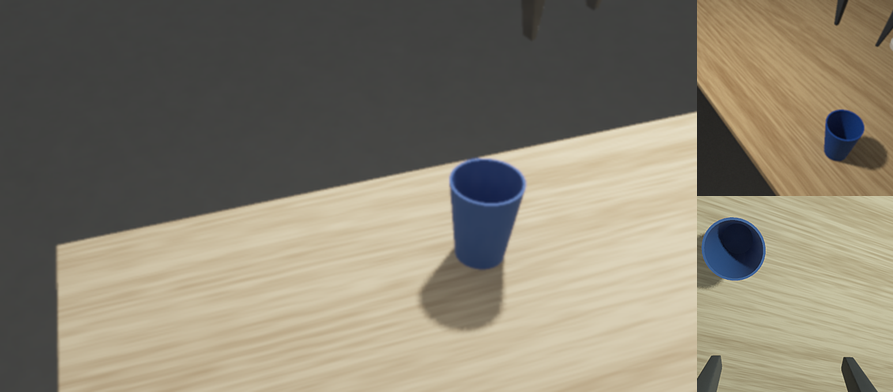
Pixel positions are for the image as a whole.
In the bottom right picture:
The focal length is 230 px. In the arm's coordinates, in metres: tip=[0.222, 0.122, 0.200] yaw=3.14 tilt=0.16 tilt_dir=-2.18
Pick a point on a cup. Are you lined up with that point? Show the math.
Cup: pixel (733, 249)
Where the gripper would land: (760, 256)
Gap right in the image ≈ -0.044 m
Gap up in the image ≈ 0.014 m
Image right, in the arm's axes = (cos(yaw), sin(yaw)) = (cos(3.14), sin(3.14)) = (-1.000, 0.002)
Image up, in the arm's axes = (-sin(yaw), cos(yaw)) = (-0.002, -1.000)
Move = gap right × image right + gap up × image up = -0.044 × (-1.000, 0.002) + 0.014 × (-0.002, -1.000) = (0.044, -0.014) m
Goal = tip + move = (0.222, 0.122) + (0.044, -0.014) = (0.266, 0.108) m
Distance to move = √(0.044² + (-0.014)²) = 0.046 m
Lined up (within 0.02 m)? 0.046 ≥ 0.02, so no
